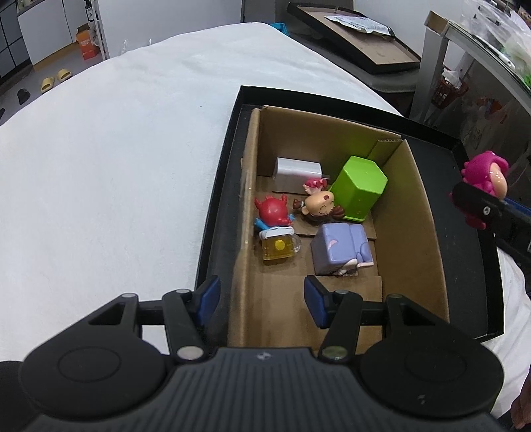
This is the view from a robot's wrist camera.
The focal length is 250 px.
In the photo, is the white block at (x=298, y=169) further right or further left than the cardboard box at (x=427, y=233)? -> Left
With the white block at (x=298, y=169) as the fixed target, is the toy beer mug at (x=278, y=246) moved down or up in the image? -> Up
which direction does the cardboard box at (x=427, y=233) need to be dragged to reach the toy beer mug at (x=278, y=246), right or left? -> Left
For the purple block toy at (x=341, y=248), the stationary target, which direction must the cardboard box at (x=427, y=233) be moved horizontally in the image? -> Left
